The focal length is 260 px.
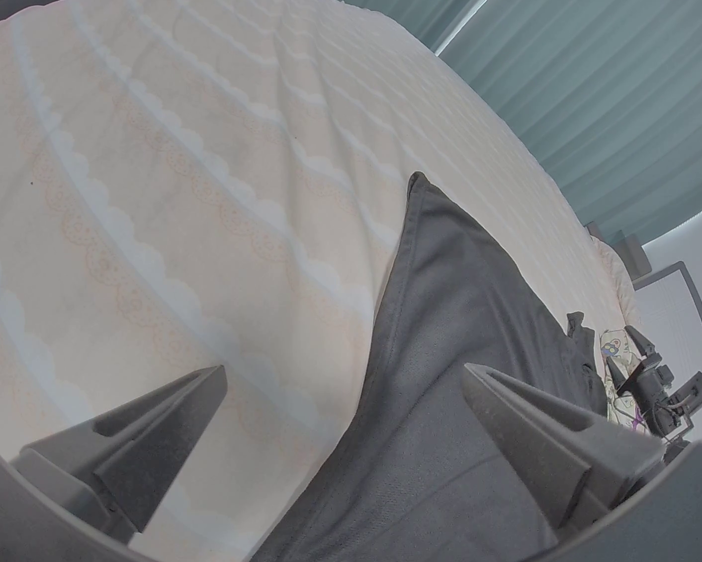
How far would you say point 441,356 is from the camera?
0.645 feet

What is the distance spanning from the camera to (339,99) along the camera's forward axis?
266mm

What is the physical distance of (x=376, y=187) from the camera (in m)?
0.236

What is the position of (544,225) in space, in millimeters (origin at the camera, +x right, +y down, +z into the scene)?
(478, -122, 538)

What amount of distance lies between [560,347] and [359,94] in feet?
1.569

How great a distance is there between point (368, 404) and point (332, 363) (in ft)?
0.111

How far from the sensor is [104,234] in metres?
0.105

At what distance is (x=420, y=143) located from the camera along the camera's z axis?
0.326 m

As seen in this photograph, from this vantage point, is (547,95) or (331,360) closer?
(331,360)

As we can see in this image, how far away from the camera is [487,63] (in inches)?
37.05

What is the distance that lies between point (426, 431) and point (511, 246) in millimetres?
317

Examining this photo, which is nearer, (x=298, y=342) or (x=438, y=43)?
(x=298, y=342)

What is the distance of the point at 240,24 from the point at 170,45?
13.2 cm

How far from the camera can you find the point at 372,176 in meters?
0.239

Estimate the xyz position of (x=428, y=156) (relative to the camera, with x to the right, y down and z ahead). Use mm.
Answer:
(110, -170, 324)

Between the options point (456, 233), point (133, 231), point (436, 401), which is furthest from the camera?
point (456, 233)

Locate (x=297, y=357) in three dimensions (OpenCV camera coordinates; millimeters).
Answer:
(-31, 44, 145)

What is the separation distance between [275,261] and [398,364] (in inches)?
4.21

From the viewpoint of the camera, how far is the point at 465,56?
95.8cm

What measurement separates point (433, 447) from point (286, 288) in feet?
0.492

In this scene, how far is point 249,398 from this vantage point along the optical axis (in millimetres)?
124

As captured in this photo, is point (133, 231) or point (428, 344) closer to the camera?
point (133, 231)

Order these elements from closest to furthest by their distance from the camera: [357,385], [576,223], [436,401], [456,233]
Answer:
[357,385]
[436,401]
[456,233]
[576,223]
